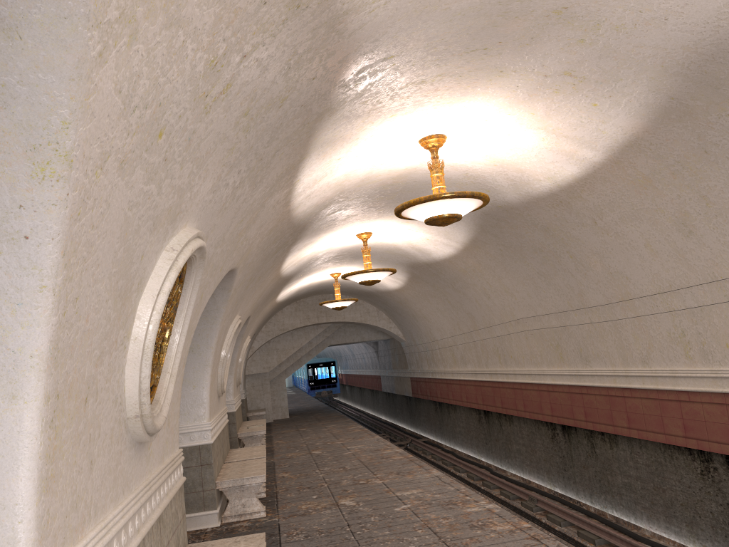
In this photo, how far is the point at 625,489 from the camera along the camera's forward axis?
914cm

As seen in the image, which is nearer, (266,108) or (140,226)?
(140,226)

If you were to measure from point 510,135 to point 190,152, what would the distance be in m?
4.54

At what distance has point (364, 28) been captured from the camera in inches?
146

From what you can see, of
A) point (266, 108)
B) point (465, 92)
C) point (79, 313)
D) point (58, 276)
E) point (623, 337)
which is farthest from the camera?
point (623, 337)

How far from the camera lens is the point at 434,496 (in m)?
7.79

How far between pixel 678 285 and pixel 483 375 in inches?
299

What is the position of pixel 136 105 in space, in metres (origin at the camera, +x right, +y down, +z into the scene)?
(-0.73, -0.54, 2.03)

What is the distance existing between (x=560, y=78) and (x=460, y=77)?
0.88 meters

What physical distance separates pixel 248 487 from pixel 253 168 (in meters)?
4.87

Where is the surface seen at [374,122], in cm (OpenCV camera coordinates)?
(9, -137, 570)

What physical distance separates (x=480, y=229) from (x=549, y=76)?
15.6ft

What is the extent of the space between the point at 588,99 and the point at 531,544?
3974 millimetres

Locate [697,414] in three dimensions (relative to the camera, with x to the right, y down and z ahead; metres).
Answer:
(3.85, 1.63, 7.30)

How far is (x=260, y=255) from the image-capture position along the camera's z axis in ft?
25.4

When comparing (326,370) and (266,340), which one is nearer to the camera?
(266,340)

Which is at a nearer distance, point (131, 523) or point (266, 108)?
point (131, 523)

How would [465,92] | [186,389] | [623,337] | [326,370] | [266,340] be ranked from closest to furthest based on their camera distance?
[465,92]
[186,389]
[623,337]
[266,340]
[326,370]

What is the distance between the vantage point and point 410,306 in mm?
17710

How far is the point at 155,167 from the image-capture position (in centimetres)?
250

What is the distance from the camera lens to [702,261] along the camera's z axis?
21.7ft

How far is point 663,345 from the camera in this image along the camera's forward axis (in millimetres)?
7738

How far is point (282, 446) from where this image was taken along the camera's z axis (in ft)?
47.8
